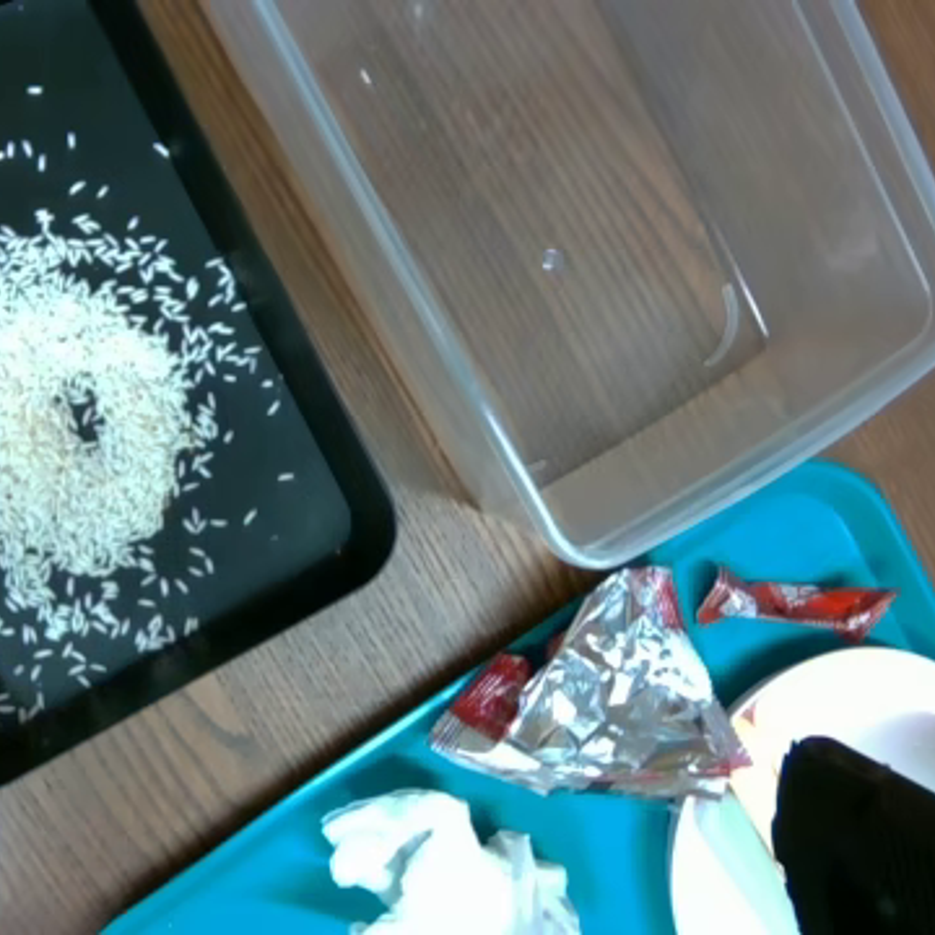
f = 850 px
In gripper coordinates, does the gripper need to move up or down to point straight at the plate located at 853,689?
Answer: down
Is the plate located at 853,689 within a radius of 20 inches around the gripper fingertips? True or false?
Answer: true
